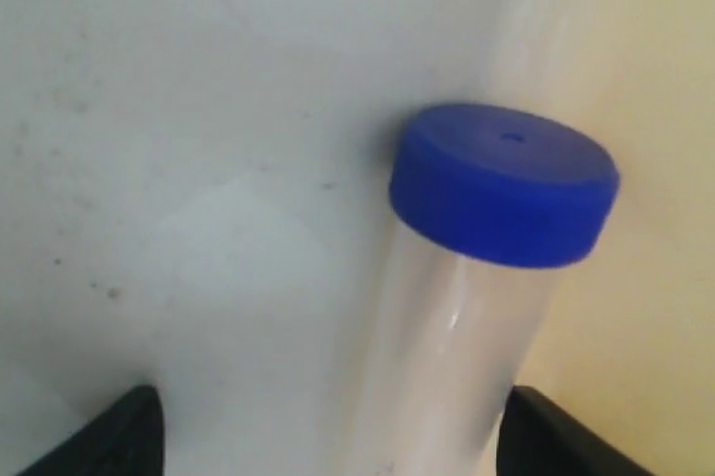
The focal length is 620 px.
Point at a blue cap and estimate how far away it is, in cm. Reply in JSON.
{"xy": [504, 181], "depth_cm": 8.4}
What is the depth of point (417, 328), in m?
0.11
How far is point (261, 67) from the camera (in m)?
0.08
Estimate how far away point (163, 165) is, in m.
0.09
